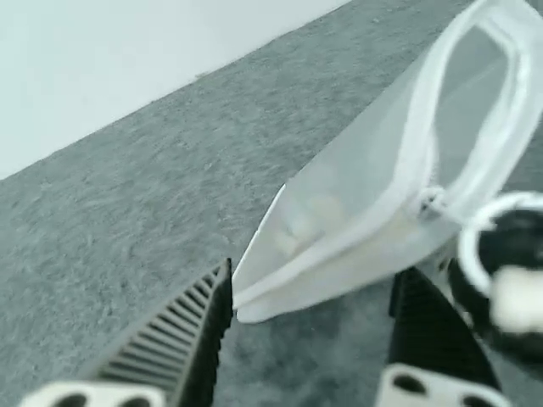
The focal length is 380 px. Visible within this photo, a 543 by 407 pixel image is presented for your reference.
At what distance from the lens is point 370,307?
0.248 metres

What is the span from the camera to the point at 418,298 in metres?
0.099

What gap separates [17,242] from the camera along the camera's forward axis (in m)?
0.337

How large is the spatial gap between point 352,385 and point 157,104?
1.047ft

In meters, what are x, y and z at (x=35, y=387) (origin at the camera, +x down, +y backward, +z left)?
(0.125, -0.264, 0.163)

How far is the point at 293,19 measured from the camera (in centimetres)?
44.8

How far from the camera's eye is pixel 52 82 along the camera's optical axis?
38.3 cm

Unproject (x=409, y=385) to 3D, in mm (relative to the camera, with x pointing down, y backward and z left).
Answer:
(33, -71, -25)

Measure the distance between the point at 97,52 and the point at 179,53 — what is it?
8.3 cm

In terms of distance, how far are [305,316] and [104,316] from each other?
0.485ft

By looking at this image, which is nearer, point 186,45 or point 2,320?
point 2,320

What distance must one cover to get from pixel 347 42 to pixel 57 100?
0.301 meters

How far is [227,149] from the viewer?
0.344 m

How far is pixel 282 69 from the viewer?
38.6 centimetres

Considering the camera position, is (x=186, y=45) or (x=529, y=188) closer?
(x=529, y=188)

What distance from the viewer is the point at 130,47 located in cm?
39.6
